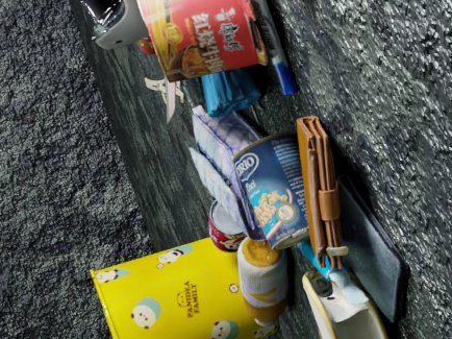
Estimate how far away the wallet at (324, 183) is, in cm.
91.8
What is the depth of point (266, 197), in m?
1.001
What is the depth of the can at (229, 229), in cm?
145.0
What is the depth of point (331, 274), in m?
0.964
